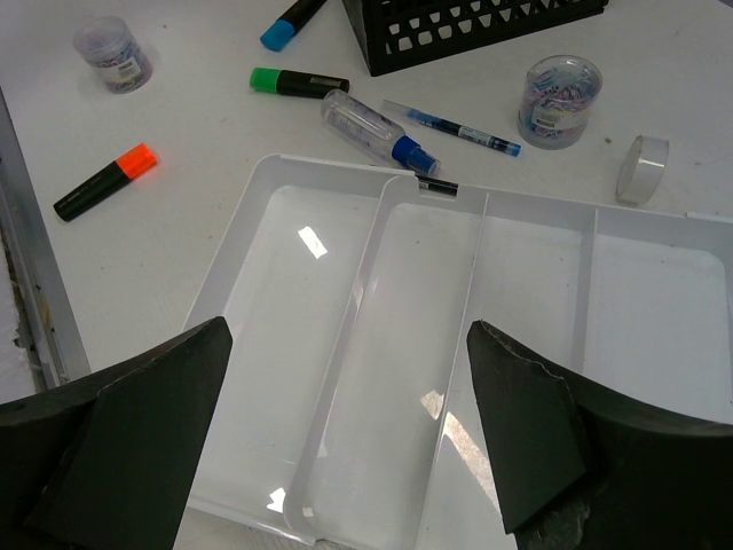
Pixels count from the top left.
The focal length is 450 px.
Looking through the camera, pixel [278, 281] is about 37 cm away.
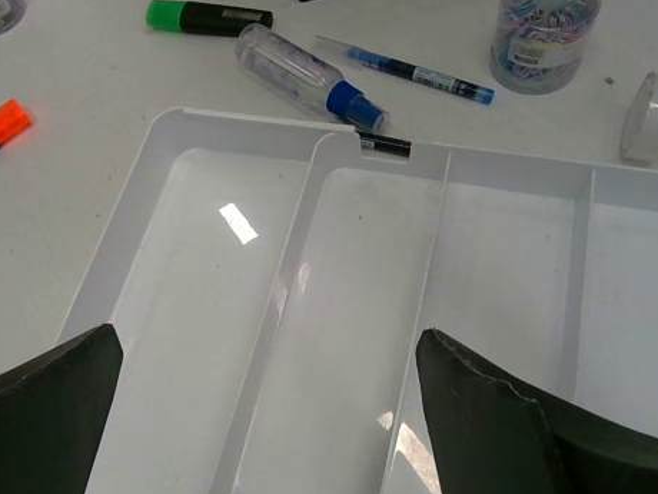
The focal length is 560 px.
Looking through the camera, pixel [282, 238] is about 36 cm away.
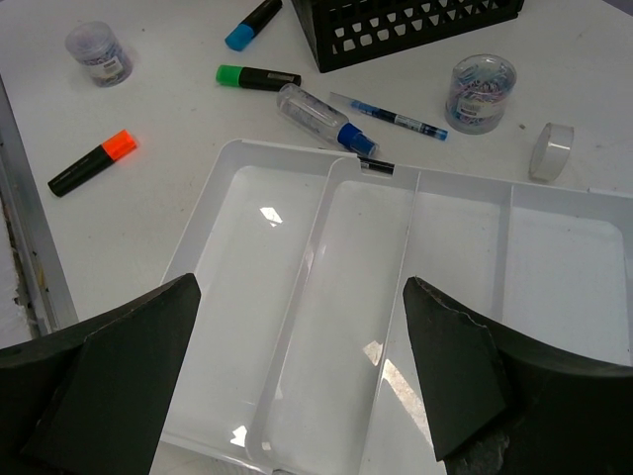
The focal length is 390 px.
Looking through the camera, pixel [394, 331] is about 32 cm away.
